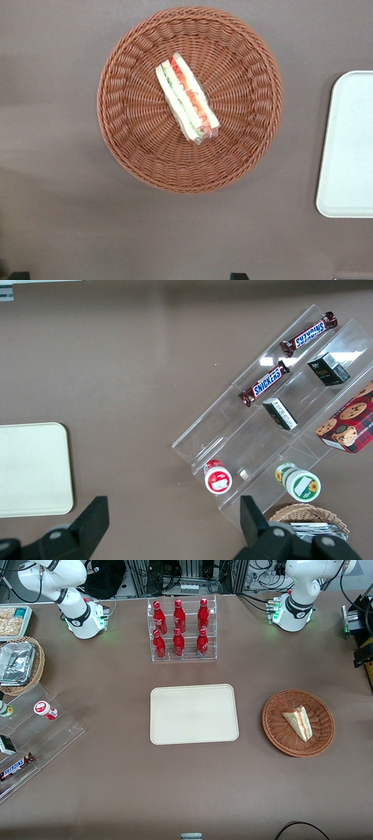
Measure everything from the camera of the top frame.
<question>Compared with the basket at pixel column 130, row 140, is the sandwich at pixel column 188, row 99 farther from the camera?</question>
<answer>no</answer>
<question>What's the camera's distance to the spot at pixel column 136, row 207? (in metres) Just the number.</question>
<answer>0.635</answer>
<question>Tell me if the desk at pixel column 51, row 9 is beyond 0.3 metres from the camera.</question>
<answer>yes</answer>
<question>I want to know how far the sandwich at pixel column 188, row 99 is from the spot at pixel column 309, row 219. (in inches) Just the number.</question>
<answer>13.8</answer>
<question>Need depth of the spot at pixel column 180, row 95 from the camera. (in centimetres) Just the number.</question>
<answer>50.1</answer>
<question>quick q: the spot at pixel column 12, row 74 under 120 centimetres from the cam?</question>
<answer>yes</answer>
